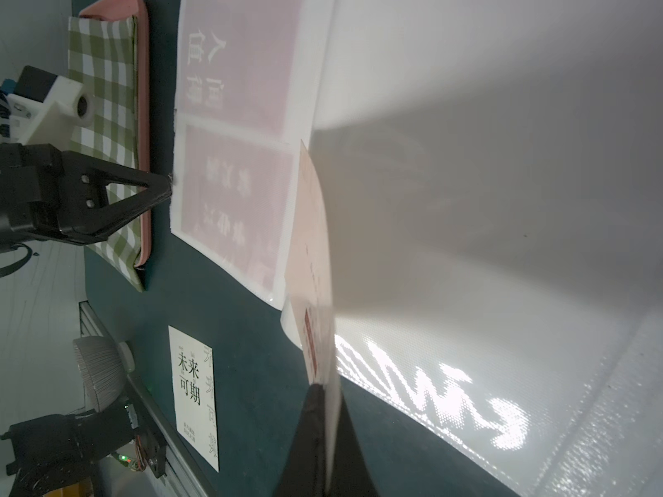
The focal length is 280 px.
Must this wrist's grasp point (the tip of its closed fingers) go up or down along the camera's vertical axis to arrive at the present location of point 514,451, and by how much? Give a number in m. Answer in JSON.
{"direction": "down", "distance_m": 0.044}

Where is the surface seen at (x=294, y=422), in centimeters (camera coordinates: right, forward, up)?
(-3.2, 24.0, -13.9)

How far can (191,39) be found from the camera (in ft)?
0.820

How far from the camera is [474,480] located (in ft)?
0.528

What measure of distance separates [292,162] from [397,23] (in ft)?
0.310

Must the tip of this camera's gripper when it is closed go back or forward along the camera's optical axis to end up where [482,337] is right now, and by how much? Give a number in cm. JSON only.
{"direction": "forward", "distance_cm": 4.9}

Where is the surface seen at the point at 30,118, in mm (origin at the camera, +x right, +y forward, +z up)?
(-255, 218, 103)

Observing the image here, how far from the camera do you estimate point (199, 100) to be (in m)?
0.251

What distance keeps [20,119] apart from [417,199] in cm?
32.4

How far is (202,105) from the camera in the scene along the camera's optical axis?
0.248 m

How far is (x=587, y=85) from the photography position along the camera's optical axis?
0.111m

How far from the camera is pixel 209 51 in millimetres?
235

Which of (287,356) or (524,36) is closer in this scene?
(524,36)

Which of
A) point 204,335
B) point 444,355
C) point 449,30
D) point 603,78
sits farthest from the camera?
point 204,335

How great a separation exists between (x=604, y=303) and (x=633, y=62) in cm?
8.4

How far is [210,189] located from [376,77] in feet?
0.584

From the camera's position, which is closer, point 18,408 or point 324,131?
point 324,131

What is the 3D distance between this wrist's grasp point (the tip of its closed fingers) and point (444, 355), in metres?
0.091

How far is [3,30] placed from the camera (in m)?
0.388

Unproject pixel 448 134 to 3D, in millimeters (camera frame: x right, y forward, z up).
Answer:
(56, 136, 51)

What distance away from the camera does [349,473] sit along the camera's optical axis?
0.062 m

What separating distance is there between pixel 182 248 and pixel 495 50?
0.320 metres

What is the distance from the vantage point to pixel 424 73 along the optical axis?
13.7cm

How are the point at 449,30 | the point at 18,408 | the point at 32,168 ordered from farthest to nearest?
the point at 18,408 > the point at 32,168 > the point at 449,30

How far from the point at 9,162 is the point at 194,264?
16.1 cm

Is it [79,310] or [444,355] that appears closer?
[444,355]

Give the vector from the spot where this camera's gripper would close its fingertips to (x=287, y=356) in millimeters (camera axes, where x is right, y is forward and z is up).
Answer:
(-32, 139, -36)
